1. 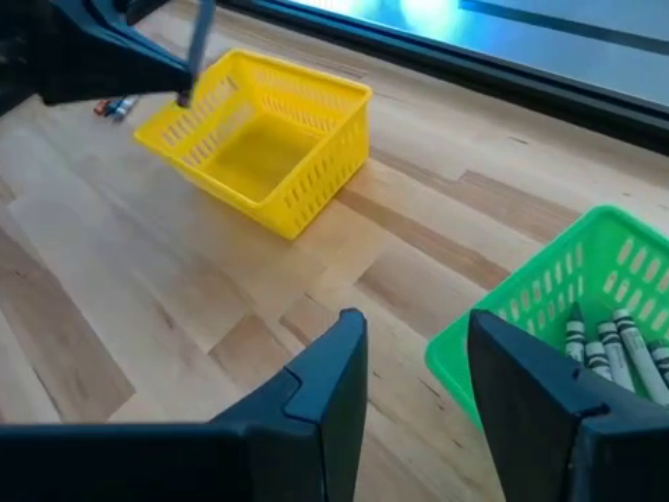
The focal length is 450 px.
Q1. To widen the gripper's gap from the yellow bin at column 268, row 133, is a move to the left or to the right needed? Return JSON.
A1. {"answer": "right"}

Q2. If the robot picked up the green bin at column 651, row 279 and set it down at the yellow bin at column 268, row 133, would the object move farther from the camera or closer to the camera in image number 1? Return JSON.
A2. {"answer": "farther"}

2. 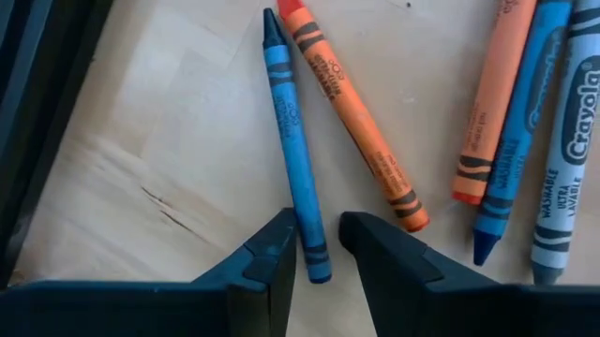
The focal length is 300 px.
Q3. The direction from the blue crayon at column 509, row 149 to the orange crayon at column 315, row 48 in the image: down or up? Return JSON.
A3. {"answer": "up"}

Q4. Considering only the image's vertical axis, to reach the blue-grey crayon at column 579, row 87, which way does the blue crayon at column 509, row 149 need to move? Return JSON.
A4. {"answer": "up"}

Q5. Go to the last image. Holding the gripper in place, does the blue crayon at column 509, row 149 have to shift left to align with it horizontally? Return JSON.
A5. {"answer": true}

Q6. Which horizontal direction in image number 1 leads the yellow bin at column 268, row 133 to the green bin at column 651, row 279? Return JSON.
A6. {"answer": "right"}

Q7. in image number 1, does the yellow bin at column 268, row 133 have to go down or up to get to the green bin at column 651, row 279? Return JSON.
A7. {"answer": "down"}

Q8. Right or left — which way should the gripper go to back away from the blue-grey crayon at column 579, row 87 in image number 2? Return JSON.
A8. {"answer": "left"}

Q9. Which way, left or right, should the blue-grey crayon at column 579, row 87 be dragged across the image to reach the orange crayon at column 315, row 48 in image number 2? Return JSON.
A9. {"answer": "left"}

